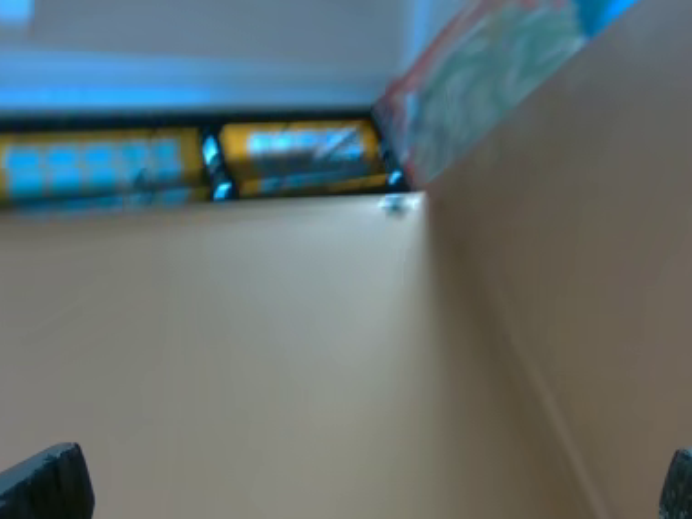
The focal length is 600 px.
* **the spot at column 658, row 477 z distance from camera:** 36.2 inches.
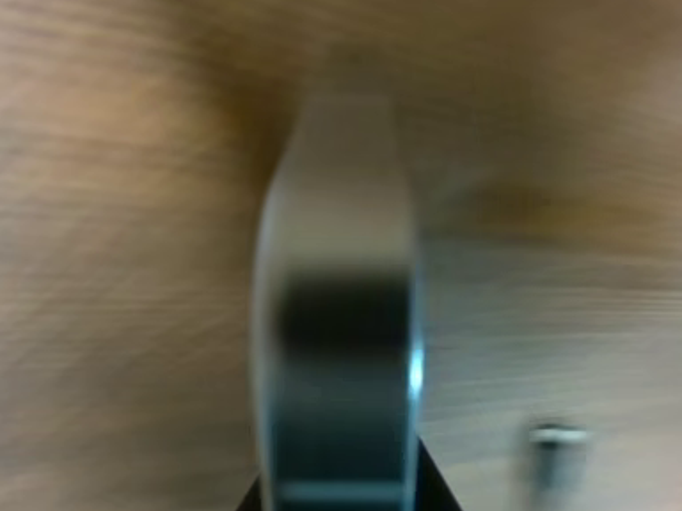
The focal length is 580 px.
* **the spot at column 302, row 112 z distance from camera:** 4.1 inches.
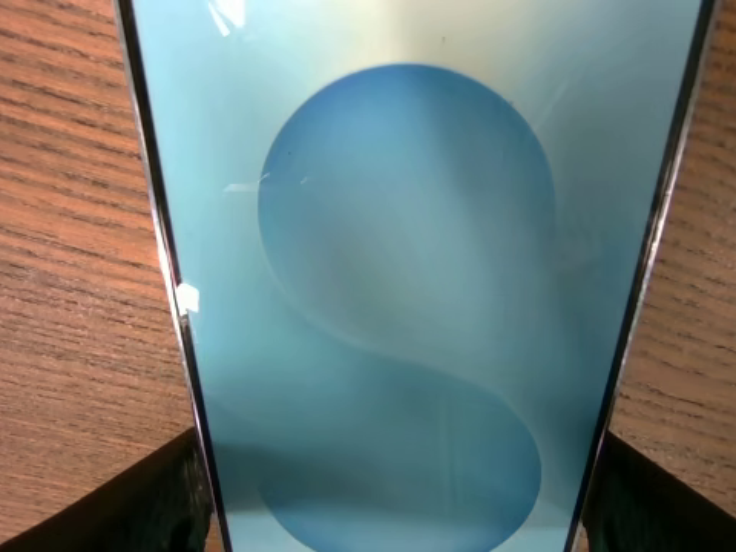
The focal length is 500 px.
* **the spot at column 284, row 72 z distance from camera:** 2.6 inches.
